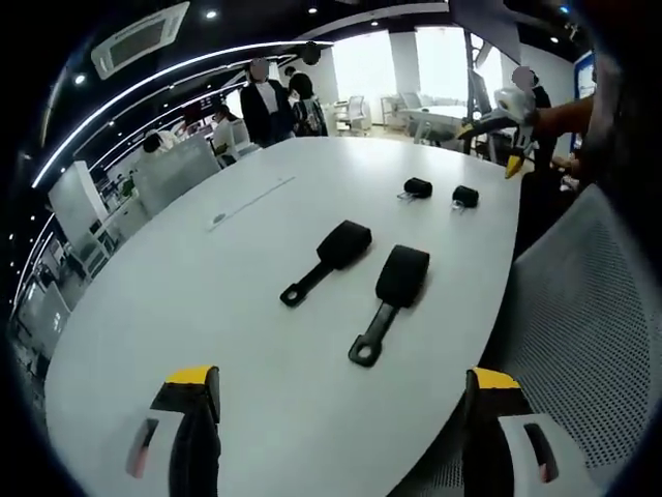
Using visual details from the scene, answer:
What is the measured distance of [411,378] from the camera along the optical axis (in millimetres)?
183

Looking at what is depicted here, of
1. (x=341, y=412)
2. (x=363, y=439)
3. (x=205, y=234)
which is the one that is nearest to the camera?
(x=363, y=439)

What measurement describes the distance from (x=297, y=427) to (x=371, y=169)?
1.719 ft

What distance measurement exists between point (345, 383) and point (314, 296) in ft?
0.37

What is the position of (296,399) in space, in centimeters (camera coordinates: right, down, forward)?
(-4.3, 13.3, 18.4)

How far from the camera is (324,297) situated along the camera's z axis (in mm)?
265

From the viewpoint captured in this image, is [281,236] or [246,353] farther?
[281,236]

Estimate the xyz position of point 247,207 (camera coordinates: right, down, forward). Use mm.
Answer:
(-212, -128, 460)

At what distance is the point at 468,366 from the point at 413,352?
0.06 m

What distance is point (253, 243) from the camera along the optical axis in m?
0.36

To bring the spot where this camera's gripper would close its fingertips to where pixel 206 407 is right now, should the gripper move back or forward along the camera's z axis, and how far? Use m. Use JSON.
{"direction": "back", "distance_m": 0.058}

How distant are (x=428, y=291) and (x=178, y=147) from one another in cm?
121.8

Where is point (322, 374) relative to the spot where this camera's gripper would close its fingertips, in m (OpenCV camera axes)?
(-0.022, 0.052, 0.084)

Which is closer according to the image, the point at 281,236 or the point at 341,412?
the point at 341,412

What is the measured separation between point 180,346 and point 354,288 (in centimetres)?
26.1

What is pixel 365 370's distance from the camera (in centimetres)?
19.7

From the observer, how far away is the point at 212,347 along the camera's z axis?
0.23 meters

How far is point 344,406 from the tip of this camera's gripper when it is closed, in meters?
0.10

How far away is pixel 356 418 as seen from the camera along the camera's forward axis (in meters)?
0.16

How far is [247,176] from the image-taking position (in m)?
0.61

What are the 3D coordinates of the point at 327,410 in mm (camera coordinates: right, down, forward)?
(-12, 138, 173)

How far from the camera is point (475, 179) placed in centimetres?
42.3

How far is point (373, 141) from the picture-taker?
26.53 inches

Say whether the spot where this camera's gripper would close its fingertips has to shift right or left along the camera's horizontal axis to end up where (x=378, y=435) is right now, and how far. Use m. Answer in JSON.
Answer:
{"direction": "right", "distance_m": 0.030}

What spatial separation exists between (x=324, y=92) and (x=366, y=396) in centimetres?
485.7

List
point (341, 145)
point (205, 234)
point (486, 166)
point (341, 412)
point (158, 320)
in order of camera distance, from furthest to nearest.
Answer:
point (341, 145)
point (486, 166)
point (205, 234)
point (158, 320)
point (341, 412)
